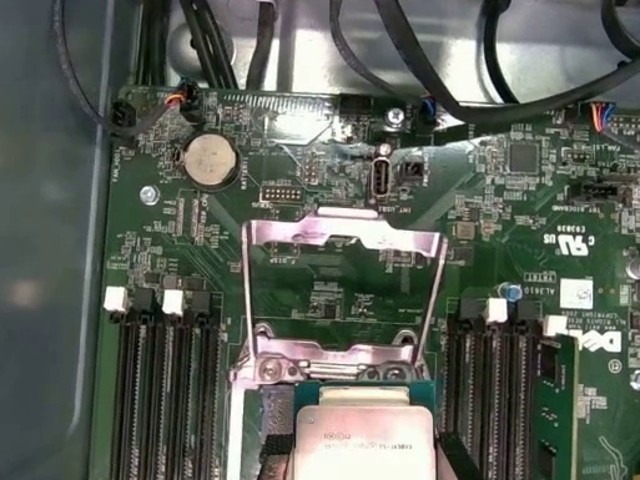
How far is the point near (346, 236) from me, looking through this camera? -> 19.3 centimetres
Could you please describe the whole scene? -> A green circuit board marked with a Dell logo lies inside a grey metal enclosure, with dark cables running across the top. An open metal bracket stands near the centre, with black memory slots on either side and a round coin-cell battery at the upper left. A processor with a silver-coloured metal top is visible at the bottom, between dark gripper-like tips.
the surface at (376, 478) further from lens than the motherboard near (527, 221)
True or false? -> False
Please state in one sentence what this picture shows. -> The picture shows a green Dell computer motherboard with an open metal processor bracket and a processor at the bottom of the view.
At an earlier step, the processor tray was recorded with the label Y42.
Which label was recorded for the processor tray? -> The recorded label was Y42.
